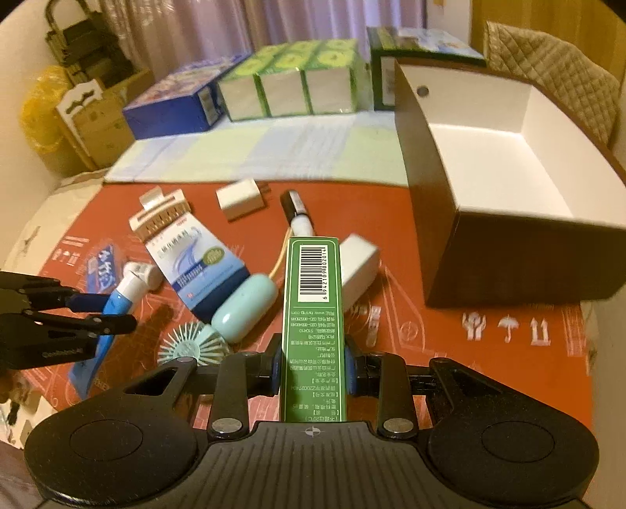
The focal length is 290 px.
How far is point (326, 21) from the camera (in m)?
1.05
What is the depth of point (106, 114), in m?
0.92
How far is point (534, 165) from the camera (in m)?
0.34
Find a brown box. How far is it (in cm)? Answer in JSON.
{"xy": [518, 198], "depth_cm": 30.3}
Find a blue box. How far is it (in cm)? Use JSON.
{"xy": [183, 103], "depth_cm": 45.6}
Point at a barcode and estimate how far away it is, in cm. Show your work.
Position in the image: (313, 257)
Edge pixels: (298, 273), (327, 273)
Size in pixels = 327 - 298 = 29 px
Real size ≈ 1.4 cm
Distance from the camera = focal length * real size / size in pixels = 290 * 1.4 / 29 = 14.0 cm
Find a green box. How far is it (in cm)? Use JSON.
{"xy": [313, 370], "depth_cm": 11.3}
